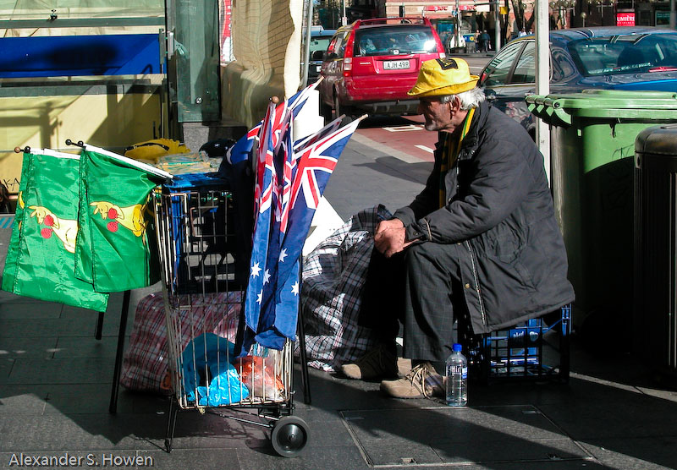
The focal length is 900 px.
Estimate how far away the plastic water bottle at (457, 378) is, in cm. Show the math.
Edges: (456, 343), (456, 406)
Actual span ≈ 29.7 cm
Span in the image = 406 - 343 = 63 px
Distance from the camera = focal length * actual span / span in the image = 900 * 29.7 / 63 = 424.3 cm
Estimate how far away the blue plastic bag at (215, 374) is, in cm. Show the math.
Edges: (211, 332), (211, 407)
Actual span ≈ 30.7 cm
Span in the image = 407 - 332 = 75 px
Distance from the camera = focal length * actual span / span in the image = 900 * 30.7 / 75 = 368.4 cm
